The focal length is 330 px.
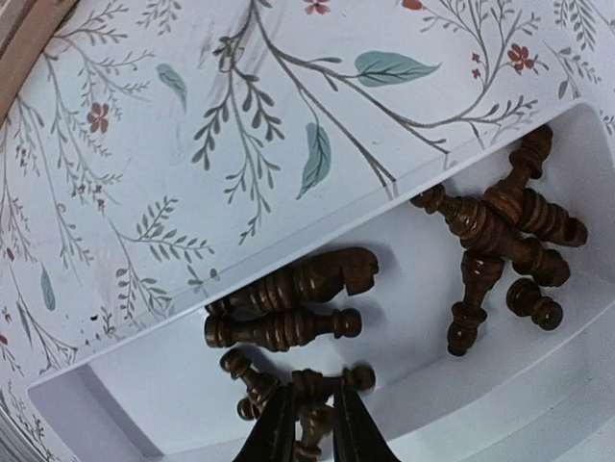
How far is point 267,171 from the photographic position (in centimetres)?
11.8

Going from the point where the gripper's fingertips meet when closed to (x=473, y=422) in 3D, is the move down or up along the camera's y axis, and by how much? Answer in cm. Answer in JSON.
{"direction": "down", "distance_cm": 4.7}

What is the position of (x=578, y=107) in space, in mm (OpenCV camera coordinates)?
(122, -55, 106)

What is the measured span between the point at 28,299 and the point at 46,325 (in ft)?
0.061

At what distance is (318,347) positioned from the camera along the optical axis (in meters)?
0.128

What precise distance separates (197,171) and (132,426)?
14.7 centimetres

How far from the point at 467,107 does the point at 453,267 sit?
0.205ft

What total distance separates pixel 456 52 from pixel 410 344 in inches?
4.68

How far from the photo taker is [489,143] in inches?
4.42

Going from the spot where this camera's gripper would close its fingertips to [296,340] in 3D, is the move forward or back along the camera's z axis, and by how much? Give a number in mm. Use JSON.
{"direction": "forward", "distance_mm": 19}

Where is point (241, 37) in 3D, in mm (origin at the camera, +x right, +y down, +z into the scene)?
(-26, -73, 109)

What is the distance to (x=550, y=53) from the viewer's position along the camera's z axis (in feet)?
0.338

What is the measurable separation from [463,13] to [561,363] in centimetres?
17.3

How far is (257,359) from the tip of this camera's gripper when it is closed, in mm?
44

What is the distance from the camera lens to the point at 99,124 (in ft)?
0.384

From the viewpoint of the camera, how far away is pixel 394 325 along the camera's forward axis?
0.124 m

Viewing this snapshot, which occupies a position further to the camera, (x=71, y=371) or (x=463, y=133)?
(x=71, y=371)

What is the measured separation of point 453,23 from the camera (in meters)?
0.104

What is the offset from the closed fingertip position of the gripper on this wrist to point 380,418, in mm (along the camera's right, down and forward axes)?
(28, 25, 23)

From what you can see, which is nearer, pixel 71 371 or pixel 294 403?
pixel 294 403

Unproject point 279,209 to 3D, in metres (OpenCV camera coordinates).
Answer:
(-0.011, -0.007, 0.120)

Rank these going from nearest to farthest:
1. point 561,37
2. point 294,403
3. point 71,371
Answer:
point 294,403 < point 561,37 < point 71,371

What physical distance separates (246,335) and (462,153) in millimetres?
107

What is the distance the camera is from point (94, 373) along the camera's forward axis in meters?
0.138

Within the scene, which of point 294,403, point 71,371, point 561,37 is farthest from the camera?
point 71,371

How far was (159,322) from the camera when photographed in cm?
13.1

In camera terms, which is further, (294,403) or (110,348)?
(110,348)
